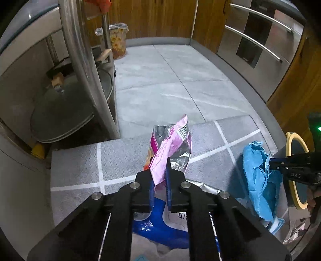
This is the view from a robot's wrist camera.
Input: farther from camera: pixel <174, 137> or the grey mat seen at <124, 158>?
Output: The grey mat seen at <124, 158>
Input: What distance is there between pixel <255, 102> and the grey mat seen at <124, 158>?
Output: 33.3 inches
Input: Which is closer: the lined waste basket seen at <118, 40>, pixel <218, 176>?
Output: Pixel <218, 176>
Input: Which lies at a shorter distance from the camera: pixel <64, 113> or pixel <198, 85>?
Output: Pixel <64, 113>
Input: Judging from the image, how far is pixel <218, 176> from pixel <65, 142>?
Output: 13.2 inches
